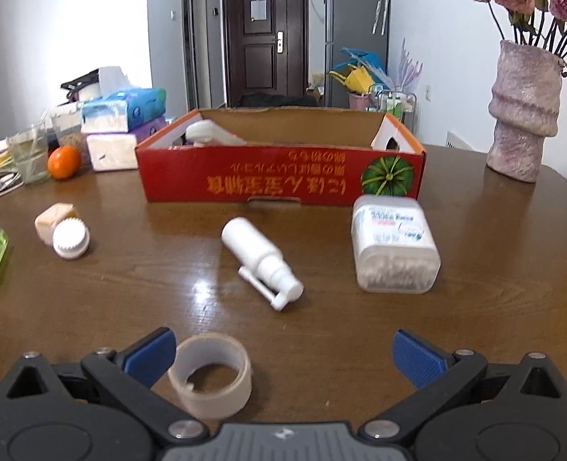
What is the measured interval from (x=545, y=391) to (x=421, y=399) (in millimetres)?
38

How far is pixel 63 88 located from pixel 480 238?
2.387 ft

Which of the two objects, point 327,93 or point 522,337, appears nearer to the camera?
point 522,337

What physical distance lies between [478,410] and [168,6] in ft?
11.279

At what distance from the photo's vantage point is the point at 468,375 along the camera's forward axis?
7.0 centimetres

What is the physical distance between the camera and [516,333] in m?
0.203

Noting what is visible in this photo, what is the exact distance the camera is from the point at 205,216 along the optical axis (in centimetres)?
35.9

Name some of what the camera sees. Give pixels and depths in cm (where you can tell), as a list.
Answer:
- pink vase [525, 112]: 41.4 cm
- white pump bottle [259, 253]: 25.4 cm
- clear cotton-swab container [394, 242]

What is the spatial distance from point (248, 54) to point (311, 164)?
4.616 metres

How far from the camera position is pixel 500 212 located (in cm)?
37.3

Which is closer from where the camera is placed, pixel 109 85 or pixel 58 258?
pixel 58 258

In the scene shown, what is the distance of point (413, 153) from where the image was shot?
0.327 meters

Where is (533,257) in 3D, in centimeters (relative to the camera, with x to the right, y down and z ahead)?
(27.0, 2.5, 28.6)

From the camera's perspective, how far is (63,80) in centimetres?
240.7

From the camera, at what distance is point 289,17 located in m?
3.921

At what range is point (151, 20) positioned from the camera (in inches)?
88.52

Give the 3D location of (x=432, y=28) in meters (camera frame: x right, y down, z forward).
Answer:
(0.821, -1.139, 1.480)

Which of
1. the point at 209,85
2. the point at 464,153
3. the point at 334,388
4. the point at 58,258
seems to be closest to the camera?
the point at 334,388
